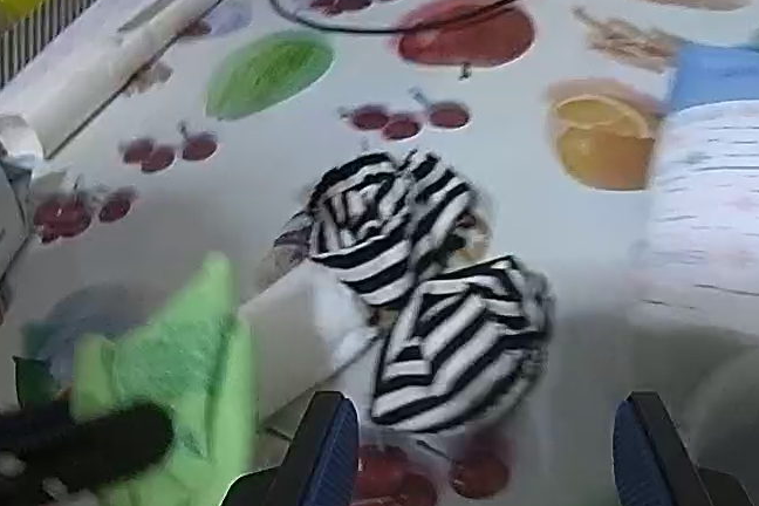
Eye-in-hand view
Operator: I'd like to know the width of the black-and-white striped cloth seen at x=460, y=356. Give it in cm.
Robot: 5.0 cm
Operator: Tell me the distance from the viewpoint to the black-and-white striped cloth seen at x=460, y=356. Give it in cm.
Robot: 22.0 cm
